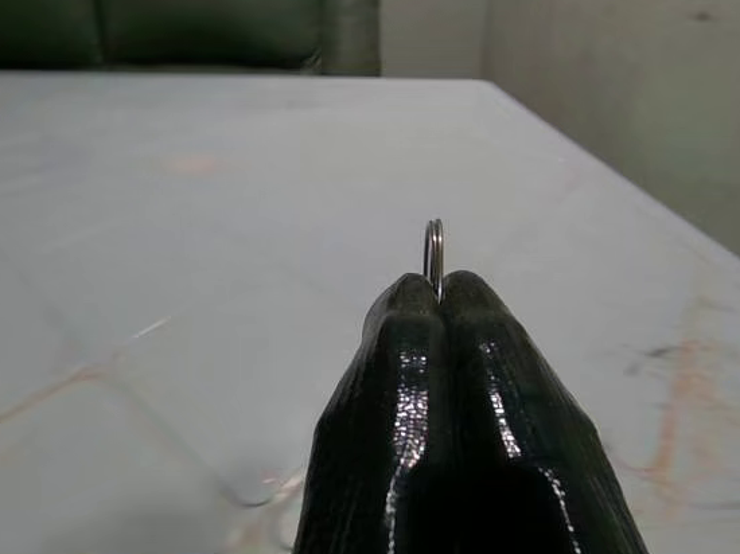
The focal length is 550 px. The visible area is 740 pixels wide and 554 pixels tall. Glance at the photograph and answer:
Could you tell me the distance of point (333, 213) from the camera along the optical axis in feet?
1.216

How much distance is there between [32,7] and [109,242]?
1.133 metres

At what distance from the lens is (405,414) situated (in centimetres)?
6.1

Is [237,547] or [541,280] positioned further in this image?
[541,280]

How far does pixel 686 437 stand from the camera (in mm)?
200

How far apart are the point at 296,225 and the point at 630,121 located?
78.3 cm

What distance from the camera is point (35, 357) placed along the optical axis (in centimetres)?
23.2

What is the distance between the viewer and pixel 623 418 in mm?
208

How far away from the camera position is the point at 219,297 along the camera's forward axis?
27.4 cm

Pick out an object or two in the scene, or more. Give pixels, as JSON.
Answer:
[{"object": "thin metal key ring", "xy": [433, 248]}]

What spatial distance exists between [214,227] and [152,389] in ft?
0.488

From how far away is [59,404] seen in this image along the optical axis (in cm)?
21.0

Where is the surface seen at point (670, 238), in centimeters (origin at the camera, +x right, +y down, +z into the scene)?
(19.6, -2.5, 34.8)

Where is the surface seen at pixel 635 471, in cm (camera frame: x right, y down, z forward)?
(9.2, 6.7, 18.6)

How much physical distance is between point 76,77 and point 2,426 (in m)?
0.807

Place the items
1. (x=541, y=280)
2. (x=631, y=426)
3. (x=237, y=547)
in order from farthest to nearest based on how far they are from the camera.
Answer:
(x=541, y=280) → (x=631, y=426) → (x=237, y=547)

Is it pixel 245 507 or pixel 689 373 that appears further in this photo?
pixel 689 373

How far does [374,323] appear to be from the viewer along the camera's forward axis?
79 millimetres
